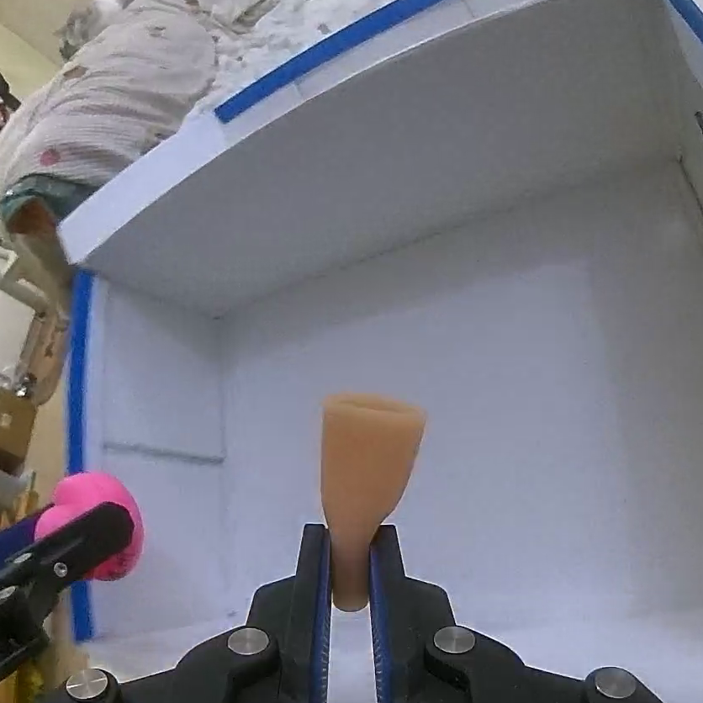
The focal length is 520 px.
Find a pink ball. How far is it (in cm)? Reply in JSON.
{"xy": [80, 494], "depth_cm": 18.4}
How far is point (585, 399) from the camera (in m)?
0.225
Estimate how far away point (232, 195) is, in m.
0.237
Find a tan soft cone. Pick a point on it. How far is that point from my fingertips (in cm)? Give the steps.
Where the fingertips would meet: pixel (353, 553), depth: about 12.9 cm
Tan soft cone: pixel (369, 436), depth: about 11.4 cm
Forward = object depth - fingertip depth = 11.4 - 12.9 = -1.5 cm
Right of the fingertips: about 0.3 cm
Down from the fingertips: about -3.1 cm
Total distance = sqrt(forward^2 + right^2 + down^2) = sqrt((-1.5)^2 + 0.3^2 + (-3.1)^2) = 3.5 cm
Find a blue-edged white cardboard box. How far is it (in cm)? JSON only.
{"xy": [519, 205], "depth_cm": 25.5}
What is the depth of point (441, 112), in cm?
19.1
